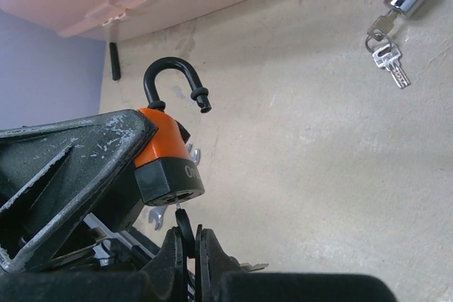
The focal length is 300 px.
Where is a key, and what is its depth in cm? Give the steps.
Position in the image: (387, 55)
Edge pixels: (382, 46), (403, 87)
Apparent span = sqrt((403 - 382)**2 + (87 - 46)**2) = 46 px
True span ~ 4.0 cm
Depth = focal length * true span / apparent span = 300 * 4.0 / 46 = 26.1 cm
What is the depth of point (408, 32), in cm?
24.3
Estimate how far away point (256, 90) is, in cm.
35.9
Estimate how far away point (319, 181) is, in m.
0.303
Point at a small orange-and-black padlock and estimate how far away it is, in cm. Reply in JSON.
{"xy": [166, 171], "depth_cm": 13.0}
